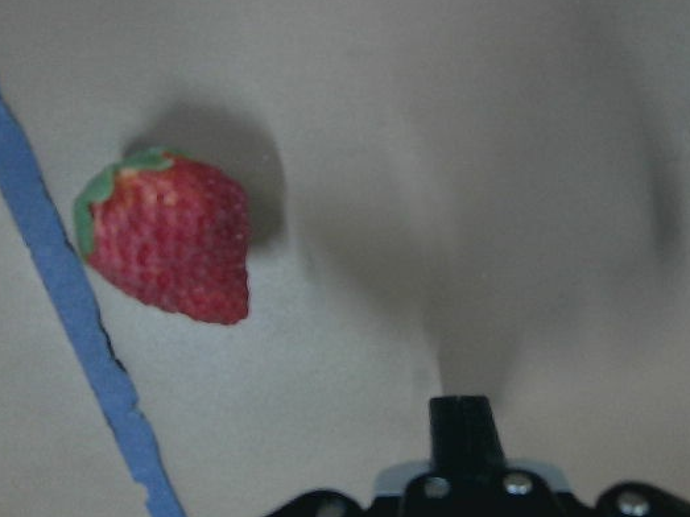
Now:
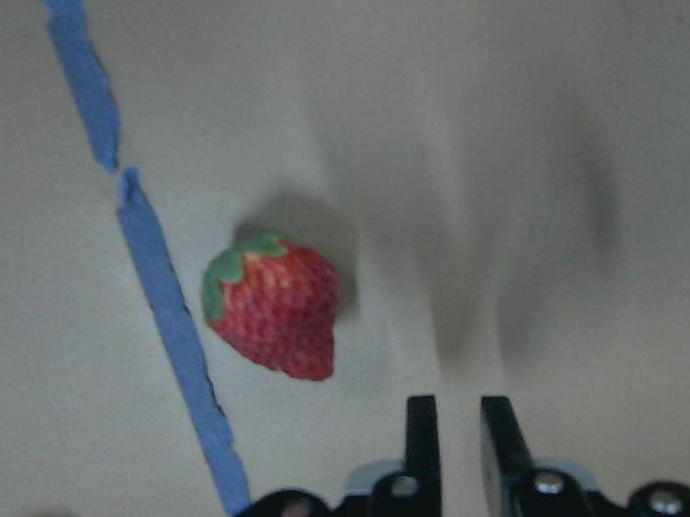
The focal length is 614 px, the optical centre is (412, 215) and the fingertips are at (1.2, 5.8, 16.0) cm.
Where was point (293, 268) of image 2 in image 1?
[180, 183]
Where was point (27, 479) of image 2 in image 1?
out of view
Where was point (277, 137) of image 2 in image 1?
[170, 34]
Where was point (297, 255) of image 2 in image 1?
[187, 169]
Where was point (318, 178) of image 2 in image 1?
[225, 86]
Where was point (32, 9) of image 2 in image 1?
out of view
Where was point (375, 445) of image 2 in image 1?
[310, 403]
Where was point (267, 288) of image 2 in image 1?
[146, 207]
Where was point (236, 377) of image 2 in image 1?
[134, 325]
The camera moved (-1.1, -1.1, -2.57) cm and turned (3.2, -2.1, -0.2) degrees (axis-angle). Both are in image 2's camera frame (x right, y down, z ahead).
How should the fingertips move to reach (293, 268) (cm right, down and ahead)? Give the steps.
Match in image 1: (180, 183)
Lens distortion: small
With the camera's turn undone = (180, 183) rotated by (-3.2, 2.1, 0.2) degrees = (206, 217)
Disparity in x = 206 - 293 = -87 px
Pixels from centre = 206 - 412 = -206 px
Depth = (focal length · move right - pixels from centre · move ahead) / disparity = (614 · (-1.1) - (-206) · (-2.57)) / (-87) = (-675.4 - 529.42) / (-87) = -1204.82 / (-87) = 13.8 cm
Right of the camera = (x - centre x) · depth / focal length = (293 - 412) · 13.8 / 614 = -2.7 cm
Down from the camera = (y - centre y) · depth / focal length = (268 - 215) · 13.8 / 614 = 1.2 cm
Offset = (right, down, depth) - fingertips = (-2.7, 1.2, 13.8) - (1.2, 5.8, 16.0) = (-3.9, -4.6, -2.2) cm
Between the fingers? no
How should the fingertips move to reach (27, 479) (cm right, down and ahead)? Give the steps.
Match in image 1: out of view, so can't triangulate
Estimated depth ≈ 17.9 cm
Right of the camera = (x - centre x) · depth / focal length = (27 - 412) · 17.9 / 614 = -11.2 cm
Down from the camera = (y - centre y) · depth / focal length = (479 - 215) · 17.9 / 614 = 7.7 cm
Offset = (right, down, depth) - fingertips = (-11.2, 7.7, 17.9) - (1.2, 5.8, 16.0) = (-12.4, 1.9, 1.9) cm
Between the fingers? no
